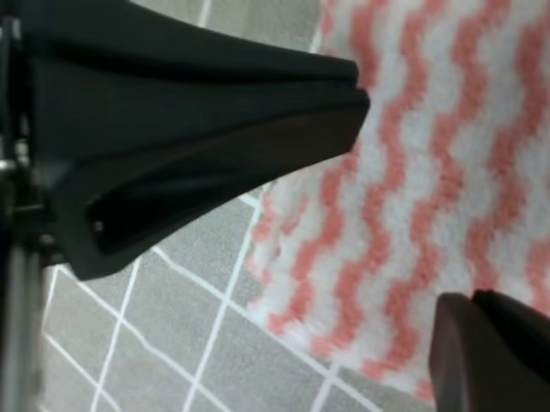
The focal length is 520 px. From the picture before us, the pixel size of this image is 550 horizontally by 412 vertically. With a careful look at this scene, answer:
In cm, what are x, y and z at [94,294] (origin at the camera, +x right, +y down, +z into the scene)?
(-7.9, 3.4, 24.0)

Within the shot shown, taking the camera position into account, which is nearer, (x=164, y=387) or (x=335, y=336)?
(x=335, y=336)

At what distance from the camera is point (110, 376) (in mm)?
239

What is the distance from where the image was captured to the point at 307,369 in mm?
178

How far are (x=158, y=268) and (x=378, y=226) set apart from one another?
0.099 meters

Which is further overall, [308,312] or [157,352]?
[157,352]

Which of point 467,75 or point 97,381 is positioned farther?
point 97,381

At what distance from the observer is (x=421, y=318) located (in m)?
0.152

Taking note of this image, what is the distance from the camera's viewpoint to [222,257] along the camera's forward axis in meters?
0.194

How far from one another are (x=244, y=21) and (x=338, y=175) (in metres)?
0.063

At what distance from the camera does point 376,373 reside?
0.535 feet

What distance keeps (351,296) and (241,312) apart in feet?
0.151

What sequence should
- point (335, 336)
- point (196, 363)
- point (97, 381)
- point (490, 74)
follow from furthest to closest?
point (97, 381) → point (196, 363) → point (335, 336) → point (490, 74)

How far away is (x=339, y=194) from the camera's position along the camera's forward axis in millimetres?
161

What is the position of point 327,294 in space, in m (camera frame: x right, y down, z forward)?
(0.020, 0.024, 0.169)

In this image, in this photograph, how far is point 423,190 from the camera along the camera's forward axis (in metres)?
0.146

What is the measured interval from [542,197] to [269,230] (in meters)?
0.084

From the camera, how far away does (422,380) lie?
0.155 m

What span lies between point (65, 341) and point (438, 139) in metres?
0.201

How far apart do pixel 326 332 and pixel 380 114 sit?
0.072 m

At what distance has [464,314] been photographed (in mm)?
93

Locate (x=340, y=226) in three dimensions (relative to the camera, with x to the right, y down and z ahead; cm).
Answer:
(2.3, 0.2, 16.2)

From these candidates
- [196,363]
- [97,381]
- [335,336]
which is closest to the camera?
[335,336]
